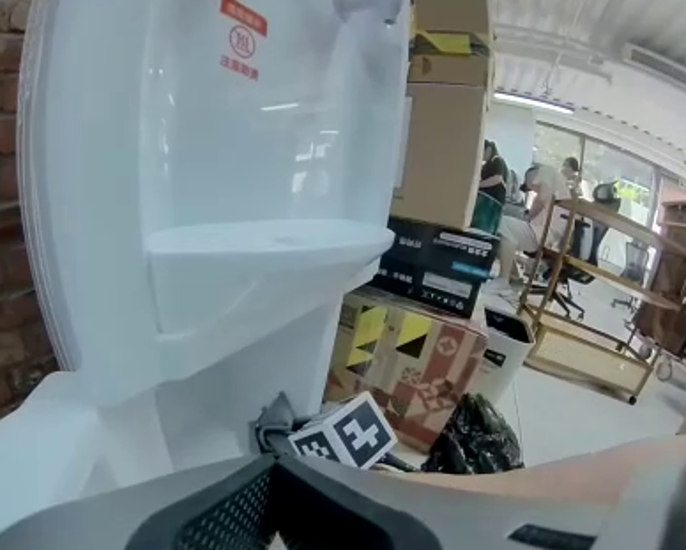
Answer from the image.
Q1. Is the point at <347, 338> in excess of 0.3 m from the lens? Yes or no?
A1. yes

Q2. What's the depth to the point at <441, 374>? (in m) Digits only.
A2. 0.433

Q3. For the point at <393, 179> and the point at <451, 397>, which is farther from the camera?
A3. point at <451, 397>

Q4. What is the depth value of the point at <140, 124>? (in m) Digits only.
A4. 0.061

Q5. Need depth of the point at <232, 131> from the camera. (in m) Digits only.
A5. 0.124

